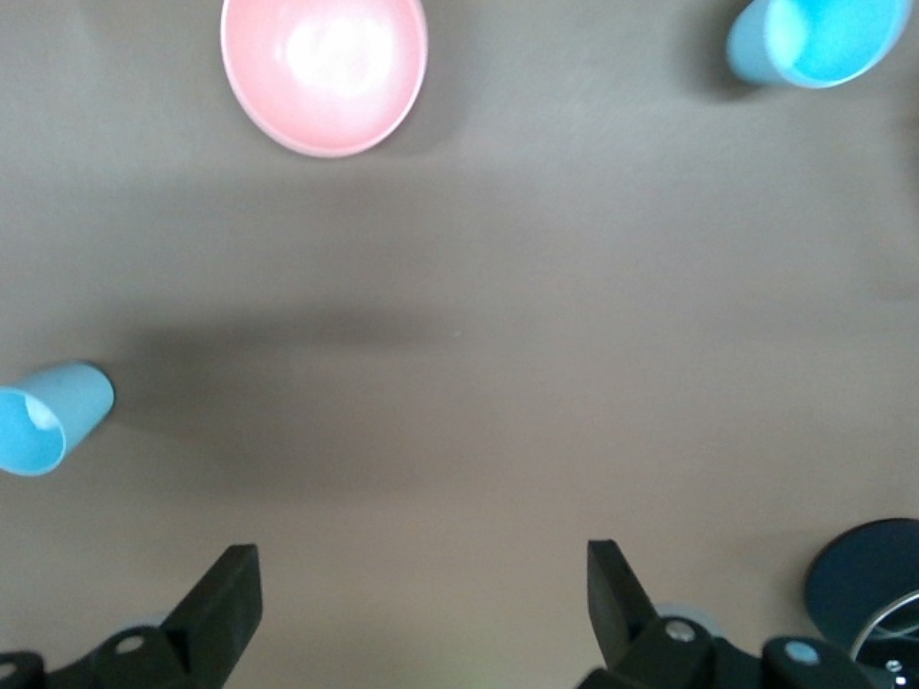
What's the approach-axis offset to the sky blue cup located at (52,408) from the fingertips?
about 26.4 cm

Tell me the sideways distance I'd have to cover to line up with the sky blue cup located at (52,408).
left by 30.4 cm

